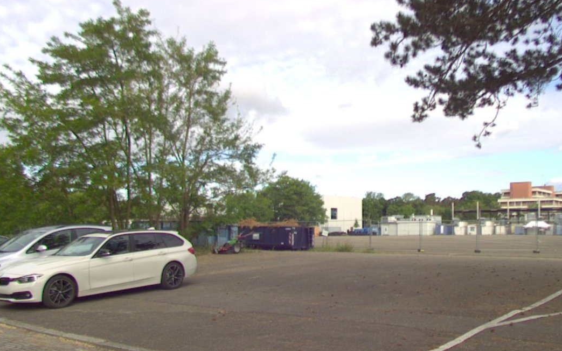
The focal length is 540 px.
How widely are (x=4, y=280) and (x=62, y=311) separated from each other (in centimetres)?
145

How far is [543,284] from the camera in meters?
11.5

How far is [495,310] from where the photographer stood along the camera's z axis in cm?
864

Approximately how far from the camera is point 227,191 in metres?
26.0

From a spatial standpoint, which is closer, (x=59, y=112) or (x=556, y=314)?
(x=556, y=314)

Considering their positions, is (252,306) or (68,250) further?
(68,250)

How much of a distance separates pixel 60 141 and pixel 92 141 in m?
2.48

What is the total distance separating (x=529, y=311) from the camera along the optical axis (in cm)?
847

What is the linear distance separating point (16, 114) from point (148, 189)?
22.3 feet

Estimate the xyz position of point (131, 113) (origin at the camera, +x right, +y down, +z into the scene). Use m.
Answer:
(-5.66, -2.26, 21.11)

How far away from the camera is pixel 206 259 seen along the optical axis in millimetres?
22849

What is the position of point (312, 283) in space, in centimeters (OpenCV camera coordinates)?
(80, 263, 1328)

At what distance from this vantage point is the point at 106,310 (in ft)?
34.0

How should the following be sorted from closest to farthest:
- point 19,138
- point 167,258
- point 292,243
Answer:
1. point 167,258
2. point 19,138
3. point 292,243

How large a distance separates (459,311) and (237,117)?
70.0 feet

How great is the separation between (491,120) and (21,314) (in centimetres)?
1033

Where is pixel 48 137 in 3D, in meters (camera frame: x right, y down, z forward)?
(-8.01, -1.26, 19.24)

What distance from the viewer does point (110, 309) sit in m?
10.5

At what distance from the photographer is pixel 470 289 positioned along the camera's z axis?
1131 centimetres

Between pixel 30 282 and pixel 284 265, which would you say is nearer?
pixel 30 282

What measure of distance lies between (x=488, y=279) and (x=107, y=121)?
16164mm

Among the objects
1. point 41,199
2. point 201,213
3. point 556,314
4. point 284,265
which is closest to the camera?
point 556,314

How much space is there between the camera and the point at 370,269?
53.2ft
